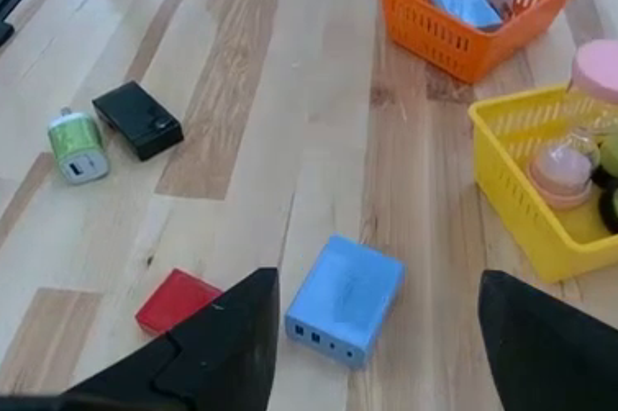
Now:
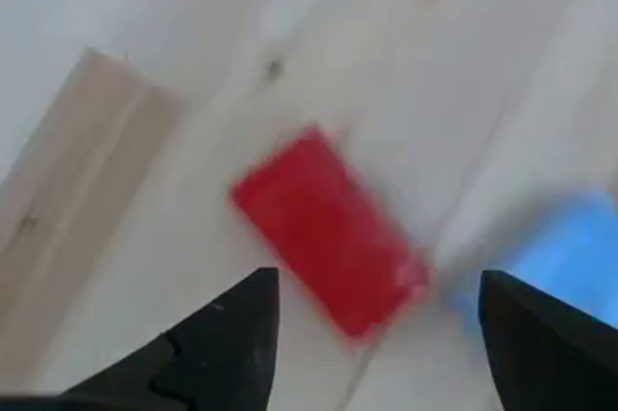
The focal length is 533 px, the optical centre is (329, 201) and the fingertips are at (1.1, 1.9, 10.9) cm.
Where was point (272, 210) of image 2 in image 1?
[161, 314]
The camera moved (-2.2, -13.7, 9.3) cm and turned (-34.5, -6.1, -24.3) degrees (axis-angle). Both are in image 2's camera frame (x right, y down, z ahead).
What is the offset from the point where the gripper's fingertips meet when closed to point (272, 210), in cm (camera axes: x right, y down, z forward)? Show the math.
In image 1: (161, 314)
Lens distortion: small
With the camera's turn undone = (161, 314) rotated by (34.5, 6.1, 24.3) degrees = (247, -85)
Disparity in y = -85 - 210 = -295 px
Pixels from centre = -85 - 201 = -286 px
Depth = (focal length * move down - pixels from centre * move ahead) / disparity = (533 * (-13.7) - (-286) * 9.3) / (-295) = (-7302.1 - (-2659.8)) / (-295) = -4642.3 / (-295) = 15.7 cm
Right of the camera = (x - centre x) * depth / focal length = (272 - 329) * 15.7 / 533 = -1.7 cm
Down from the camera = (y - centre y) * depth / focal length = (210 - 201) * 15.7 / 533 = 0.3 cm
From the fingertips = (right, down, depth) - fingertips = (-1.7, 0.3, 15.7) - (1.1, 1.9, 10.9) = (-2.8, -1.6, 4.8) cm
If I closed now, would that point be between the fingertips? no
